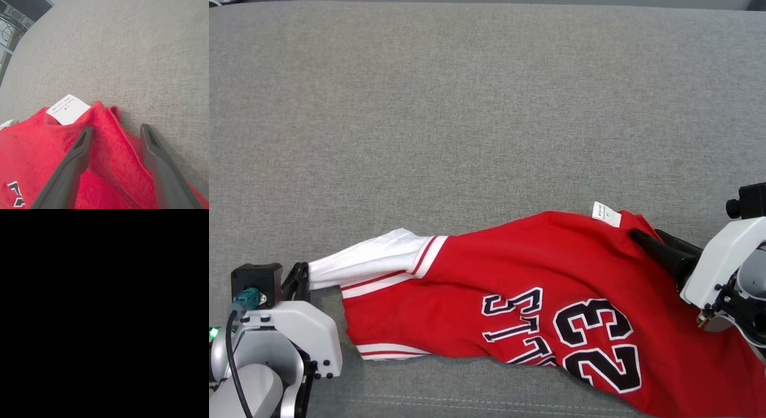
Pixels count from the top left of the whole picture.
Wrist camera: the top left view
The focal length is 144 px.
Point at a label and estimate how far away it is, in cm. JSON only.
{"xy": [68, 109], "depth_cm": 15.3}
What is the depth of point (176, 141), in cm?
9.0
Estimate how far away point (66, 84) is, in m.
0.182
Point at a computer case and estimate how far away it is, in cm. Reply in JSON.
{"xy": [13, 13], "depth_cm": 115.0}
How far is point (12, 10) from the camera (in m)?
1.128
